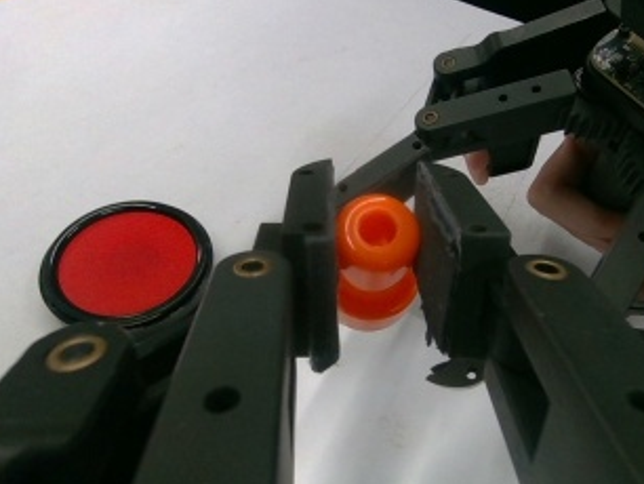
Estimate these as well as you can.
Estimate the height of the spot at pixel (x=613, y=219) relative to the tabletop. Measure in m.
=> 0.063
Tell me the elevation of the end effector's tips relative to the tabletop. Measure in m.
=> 0.098
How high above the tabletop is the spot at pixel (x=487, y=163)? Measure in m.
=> 0.072
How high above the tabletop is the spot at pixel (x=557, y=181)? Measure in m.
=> 0.063
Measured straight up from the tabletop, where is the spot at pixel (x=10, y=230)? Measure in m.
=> 0.000
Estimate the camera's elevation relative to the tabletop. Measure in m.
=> 0.177
